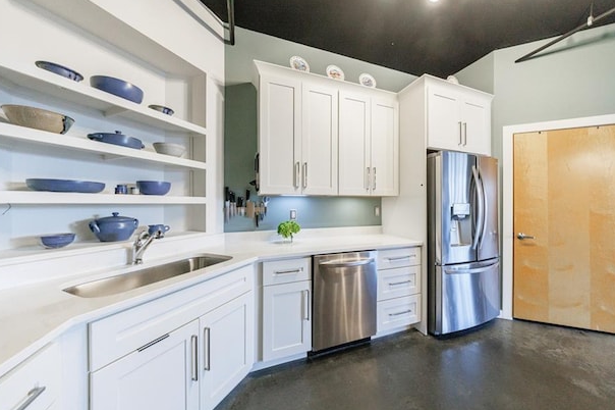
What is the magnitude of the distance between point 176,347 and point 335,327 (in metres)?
1.25

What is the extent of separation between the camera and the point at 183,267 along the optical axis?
1812 mm

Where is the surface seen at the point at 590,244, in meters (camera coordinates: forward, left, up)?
(2.41, -2.89, -0.40)

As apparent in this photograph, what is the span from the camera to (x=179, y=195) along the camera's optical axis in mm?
2138

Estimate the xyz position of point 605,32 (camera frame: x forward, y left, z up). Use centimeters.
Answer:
(234, -297, 172)

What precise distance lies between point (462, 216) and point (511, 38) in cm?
203

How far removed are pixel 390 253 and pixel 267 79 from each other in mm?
1940

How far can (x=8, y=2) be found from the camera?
1.28m

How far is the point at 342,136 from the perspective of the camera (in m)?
2.42

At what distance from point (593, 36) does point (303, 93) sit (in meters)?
3.00

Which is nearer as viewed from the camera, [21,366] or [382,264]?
[21,366]

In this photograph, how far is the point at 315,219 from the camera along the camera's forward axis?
270 centimetres

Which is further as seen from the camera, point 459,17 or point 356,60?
point 356,60

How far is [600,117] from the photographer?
235 centimetres

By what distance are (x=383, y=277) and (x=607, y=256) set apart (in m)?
2.29

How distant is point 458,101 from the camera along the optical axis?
2.52 metres

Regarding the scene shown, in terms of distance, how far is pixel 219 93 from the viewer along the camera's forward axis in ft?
7.43

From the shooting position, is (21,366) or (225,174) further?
(225,174)

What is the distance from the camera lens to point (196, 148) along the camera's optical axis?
2.18 m

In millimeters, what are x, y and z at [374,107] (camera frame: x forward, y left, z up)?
(2563, -718, 1045)

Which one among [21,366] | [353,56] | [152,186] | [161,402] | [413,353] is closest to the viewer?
[21,366]

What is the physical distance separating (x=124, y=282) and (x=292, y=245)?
124 cm

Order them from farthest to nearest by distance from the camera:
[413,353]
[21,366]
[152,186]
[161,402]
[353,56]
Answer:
[353,56]
[413,353]
[152,186]
[161,402]
[21,366]
